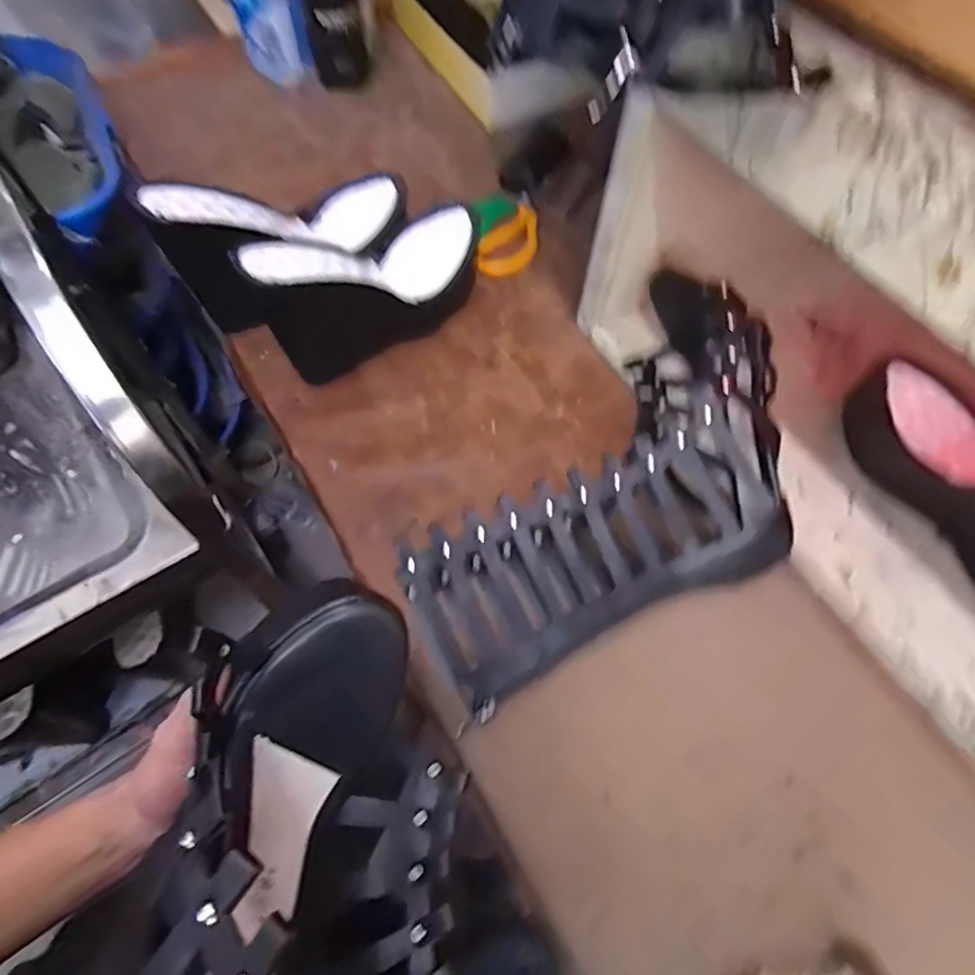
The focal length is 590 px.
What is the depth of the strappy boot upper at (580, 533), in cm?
42.0
